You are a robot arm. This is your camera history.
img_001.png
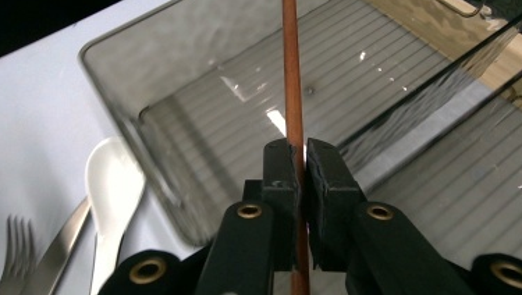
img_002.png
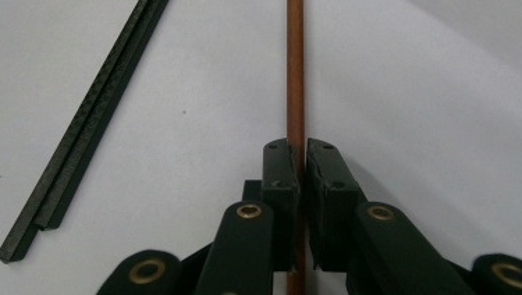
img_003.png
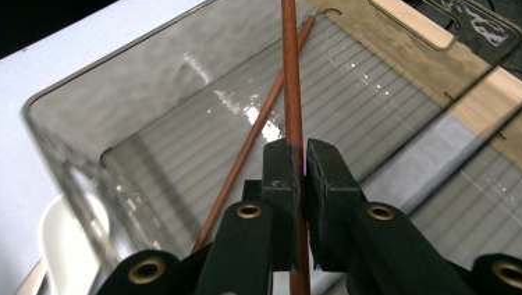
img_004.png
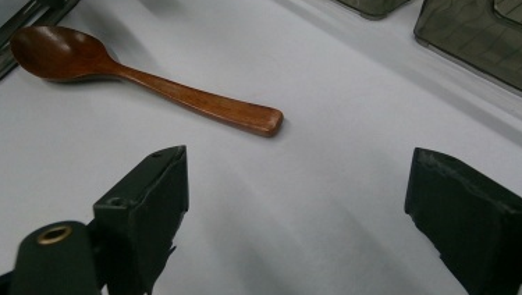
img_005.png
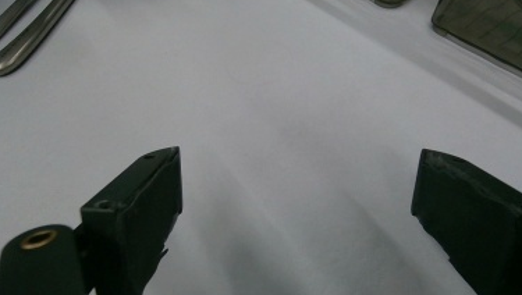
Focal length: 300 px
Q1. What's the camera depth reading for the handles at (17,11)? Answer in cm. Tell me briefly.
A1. Depth: 22.4 centimetres.

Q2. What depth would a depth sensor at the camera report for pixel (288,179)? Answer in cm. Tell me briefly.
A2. Maybe 12.9 centimetres.

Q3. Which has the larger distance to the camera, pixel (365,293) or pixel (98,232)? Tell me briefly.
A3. pixel (365,293)

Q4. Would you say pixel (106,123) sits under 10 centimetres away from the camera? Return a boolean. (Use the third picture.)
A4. false

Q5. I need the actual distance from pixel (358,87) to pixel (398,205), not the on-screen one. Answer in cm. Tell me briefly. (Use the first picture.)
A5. About 10.0 centimetres, straight-line.

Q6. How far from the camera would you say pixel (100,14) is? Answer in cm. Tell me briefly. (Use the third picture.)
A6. It's 30.9 centimetres away.

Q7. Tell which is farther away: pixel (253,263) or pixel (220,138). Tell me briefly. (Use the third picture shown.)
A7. Farther: pixel (220,138)

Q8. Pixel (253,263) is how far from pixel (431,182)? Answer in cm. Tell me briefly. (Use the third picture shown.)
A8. About 20.3 centimetres, straight-line.

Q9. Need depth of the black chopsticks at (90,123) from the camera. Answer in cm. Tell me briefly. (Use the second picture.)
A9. The camera is 12.3 centimetres from the black chopsticks at (90,123).

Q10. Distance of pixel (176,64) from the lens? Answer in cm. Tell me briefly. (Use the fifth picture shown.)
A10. I'd estimate 18.0 centimetres.

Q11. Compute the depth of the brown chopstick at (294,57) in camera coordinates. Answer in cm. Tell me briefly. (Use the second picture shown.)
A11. 12.3 centimetres or so.

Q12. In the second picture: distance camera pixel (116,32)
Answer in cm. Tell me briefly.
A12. I'd estimate 13.8 centimetres.

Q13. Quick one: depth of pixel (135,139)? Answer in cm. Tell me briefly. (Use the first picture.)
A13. The depth is 16.7 centimetres.

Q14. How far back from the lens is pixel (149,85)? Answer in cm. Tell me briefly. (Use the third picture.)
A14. It's 22.1 centimetres away.

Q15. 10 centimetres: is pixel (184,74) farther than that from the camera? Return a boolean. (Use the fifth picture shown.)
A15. true

